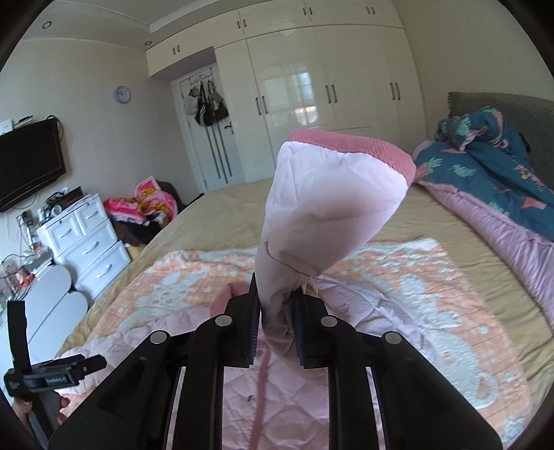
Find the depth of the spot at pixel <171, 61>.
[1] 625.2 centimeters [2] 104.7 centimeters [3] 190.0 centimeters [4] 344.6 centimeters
3
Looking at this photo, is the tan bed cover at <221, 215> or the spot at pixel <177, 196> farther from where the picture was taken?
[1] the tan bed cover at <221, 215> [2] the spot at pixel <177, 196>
2
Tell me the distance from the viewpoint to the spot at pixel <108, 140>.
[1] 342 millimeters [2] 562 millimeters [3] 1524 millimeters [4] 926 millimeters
3
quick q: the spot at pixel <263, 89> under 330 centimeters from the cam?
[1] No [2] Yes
2
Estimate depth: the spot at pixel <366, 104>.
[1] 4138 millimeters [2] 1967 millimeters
2
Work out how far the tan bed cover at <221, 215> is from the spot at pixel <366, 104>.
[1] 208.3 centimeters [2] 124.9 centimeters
1
